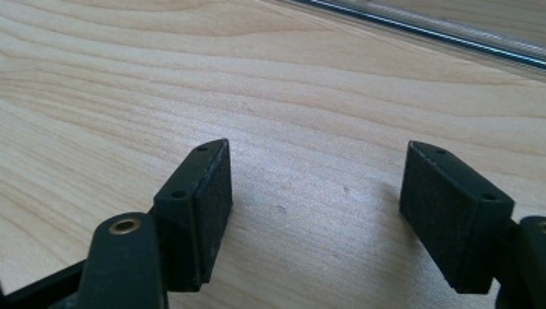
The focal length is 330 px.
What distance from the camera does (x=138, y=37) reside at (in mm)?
149

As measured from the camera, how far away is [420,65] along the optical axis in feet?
0.438

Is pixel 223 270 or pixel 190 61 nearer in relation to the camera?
pixel 223 270

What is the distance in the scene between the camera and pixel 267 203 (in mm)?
107

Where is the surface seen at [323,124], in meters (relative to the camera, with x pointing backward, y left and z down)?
(-0.121, -0.019, -0.011)

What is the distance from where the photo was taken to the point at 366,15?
15.0 centimetres

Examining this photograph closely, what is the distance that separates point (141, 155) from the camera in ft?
0.388

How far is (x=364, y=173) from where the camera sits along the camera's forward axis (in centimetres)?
11.1

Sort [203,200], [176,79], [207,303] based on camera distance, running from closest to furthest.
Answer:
[203,200], [207,303], [176,79]

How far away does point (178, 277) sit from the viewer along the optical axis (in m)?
0.068

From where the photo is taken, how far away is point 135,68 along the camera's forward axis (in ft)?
0.456

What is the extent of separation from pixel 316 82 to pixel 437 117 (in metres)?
0.048

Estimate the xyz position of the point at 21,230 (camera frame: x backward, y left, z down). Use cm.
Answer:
(-10.7, 7.8, 2.4)

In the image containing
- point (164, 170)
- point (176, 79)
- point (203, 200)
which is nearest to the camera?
point (203, 200)

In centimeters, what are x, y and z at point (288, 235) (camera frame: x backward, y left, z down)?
(-10.2, -0.5, 2.5)

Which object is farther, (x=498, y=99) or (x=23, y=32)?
(x=23, y=32)

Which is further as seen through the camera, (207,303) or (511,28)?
(511,28)

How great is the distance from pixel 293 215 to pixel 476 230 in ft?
0.177

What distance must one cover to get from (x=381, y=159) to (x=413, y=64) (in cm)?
4.9

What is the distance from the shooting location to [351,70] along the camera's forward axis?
0.134 meters

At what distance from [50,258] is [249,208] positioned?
0.061 meters

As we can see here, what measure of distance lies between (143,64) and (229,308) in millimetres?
103

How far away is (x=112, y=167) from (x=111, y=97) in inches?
1.25
